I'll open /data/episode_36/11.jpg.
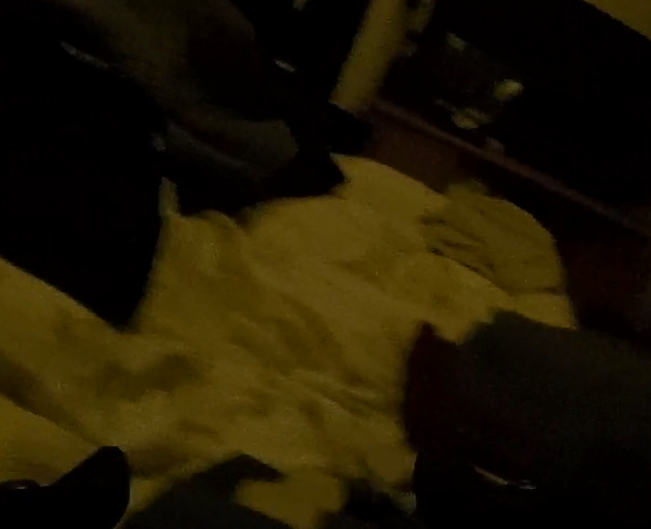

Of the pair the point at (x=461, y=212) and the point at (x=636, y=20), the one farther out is the point at (x=636, y=20).
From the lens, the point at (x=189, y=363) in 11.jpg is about 473 mm away.
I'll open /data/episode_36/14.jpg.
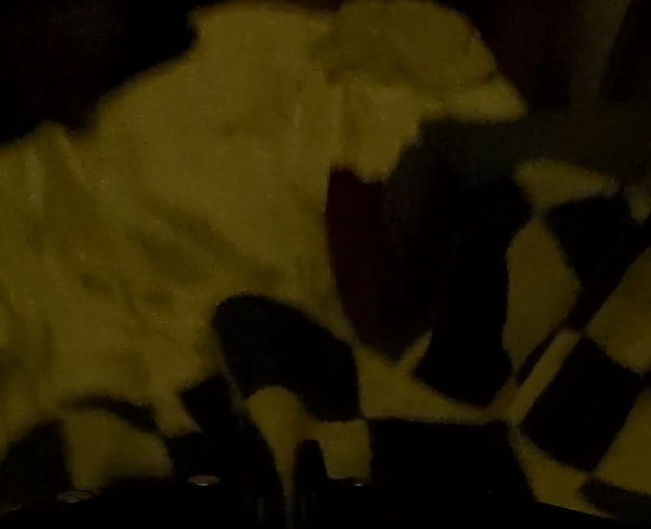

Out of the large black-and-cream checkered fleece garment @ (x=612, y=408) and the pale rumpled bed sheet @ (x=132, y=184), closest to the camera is the large black-and-cream checkered fleece garment.
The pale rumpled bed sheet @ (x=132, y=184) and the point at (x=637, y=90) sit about 1995 mm from each other.
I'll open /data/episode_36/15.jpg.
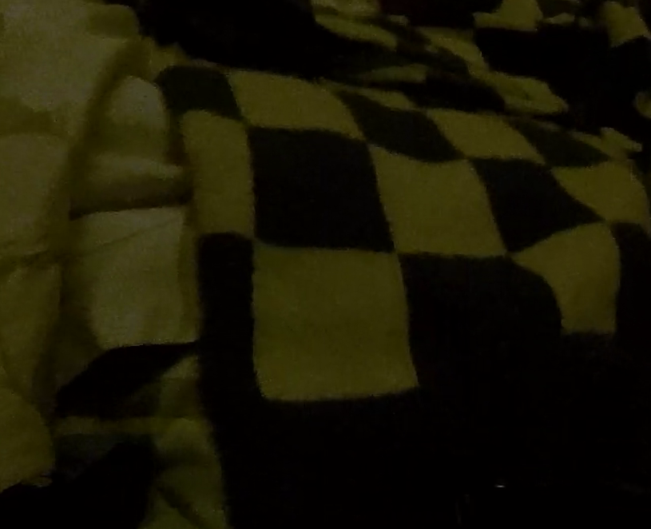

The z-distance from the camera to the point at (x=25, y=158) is 153 mm.
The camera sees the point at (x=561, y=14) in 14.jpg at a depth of 1864 mm.
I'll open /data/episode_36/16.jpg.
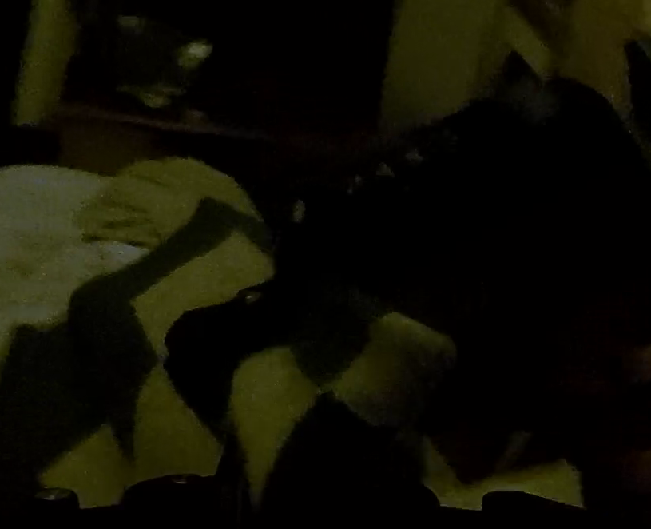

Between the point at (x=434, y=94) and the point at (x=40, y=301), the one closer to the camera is the point at (x=40, y=301).
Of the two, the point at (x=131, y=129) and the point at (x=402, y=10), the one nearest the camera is the point at (x=131, y=129).
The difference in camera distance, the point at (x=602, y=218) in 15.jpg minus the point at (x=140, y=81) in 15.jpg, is 37 mm.
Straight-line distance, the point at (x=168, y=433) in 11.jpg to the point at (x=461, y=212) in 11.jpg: 825 mm.
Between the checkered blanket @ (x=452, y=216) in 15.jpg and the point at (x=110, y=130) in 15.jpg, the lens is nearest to the point at (x=110, y=130) in 15.jpg.
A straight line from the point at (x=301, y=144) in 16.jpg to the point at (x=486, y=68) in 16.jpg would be 840 mm long.
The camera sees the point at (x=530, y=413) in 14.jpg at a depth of 254 mm.
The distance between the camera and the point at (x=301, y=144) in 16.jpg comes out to 2040 mm.
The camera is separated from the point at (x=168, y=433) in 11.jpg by 406 mm.
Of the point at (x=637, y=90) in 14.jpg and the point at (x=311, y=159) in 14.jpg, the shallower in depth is the point at (x=311, y=159) in 14.jpg.
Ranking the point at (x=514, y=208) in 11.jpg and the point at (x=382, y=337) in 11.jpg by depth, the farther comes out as the point at (x=514, y=208) in 11.jpg.
